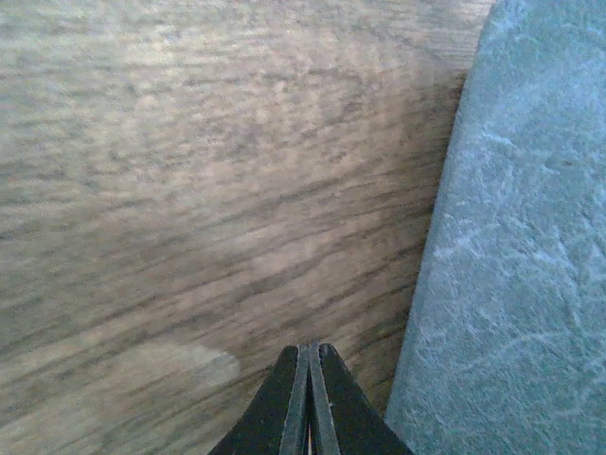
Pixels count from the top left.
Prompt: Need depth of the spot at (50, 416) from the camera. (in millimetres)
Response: approx. 71 mm

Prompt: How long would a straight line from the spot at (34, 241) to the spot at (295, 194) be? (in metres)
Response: approx. 0.056 m

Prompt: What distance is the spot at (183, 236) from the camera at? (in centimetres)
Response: approx. 8.1 cm

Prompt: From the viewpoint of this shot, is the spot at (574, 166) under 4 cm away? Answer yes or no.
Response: no

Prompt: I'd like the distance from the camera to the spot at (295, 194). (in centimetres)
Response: approx. 9.4 cm

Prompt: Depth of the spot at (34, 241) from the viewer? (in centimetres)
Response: approx. 6.8 cm

